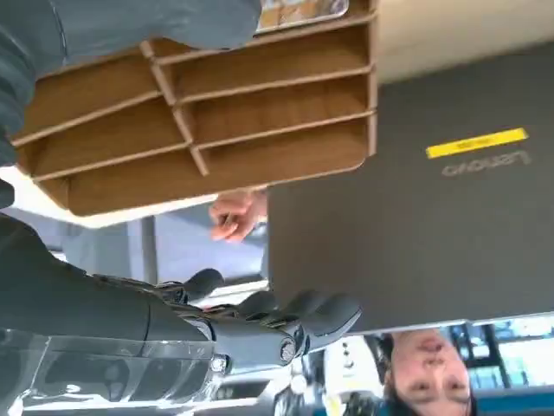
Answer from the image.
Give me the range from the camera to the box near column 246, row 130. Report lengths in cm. Somewhere near 20.2 cm.
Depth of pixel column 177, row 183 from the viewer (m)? Its depth is about 0.233 m.
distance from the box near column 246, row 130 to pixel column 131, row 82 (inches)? About 2.5 in.
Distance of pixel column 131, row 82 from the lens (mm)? Close to 189 mm.
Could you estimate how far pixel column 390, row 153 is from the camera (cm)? I'd say 32.3 cm.
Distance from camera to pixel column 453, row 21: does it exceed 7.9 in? yep
